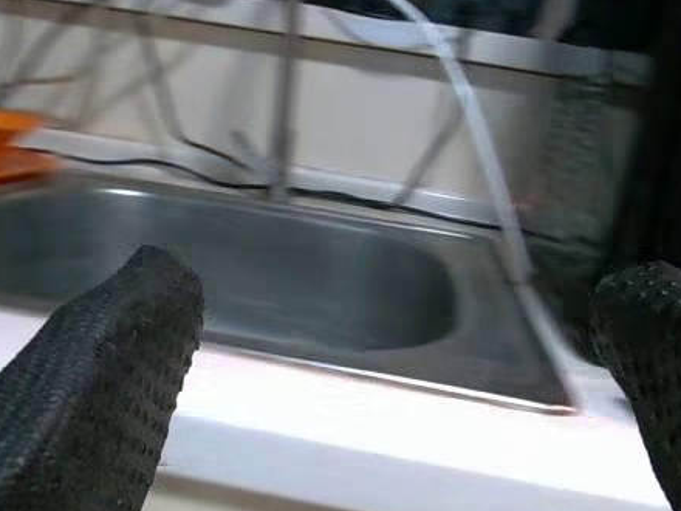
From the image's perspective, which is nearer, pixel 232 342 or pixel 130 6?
pixel 232 342

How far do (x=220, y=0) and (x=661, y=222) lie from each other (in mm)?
567

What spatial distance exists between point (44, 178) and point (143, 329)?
2.318ft

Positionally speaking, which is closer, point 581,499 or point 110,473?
point 110,473

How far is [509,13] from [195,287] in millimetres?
762

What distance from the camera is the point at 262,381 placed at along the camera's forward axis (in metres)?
0.329

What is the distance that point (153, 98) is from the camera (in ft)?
2.683

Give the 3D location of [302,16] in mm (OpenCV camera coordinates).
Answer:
(-44, -280, 720)

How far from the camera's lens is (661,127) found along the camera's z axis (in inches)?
14.97

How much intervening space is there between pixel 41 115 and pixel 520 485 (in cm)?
79.7

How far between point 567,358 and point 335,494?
0.207m

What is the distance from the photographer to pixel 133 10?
76.4 cm

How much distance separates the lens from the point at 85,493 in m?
0.066

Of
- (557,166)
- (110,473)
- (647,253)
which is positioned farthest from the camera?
(557,166)

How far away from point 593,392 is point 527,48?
480 millimetres

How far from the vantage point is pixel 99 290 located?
0.273 ft

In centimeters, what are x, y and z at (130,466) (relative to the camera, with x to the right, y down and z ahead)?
(-2.5, 2.5, 7.6)

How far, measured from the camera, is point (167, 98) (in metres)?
0.815

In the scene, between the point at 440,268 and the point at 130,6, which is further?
the point at 130,6

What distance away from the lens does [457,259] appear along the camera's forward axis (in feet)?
2.065

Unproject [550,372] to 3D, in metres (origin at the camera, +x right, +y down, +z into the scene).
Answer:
(0.131, 0.073, 0.383)

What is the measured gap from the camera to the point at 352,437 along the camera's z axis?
0.954 feet

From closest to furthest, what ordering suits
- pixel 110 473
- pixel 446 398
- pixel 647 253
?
1. pixel 110 473
2. pixel 446 398
3. pixel 647 253
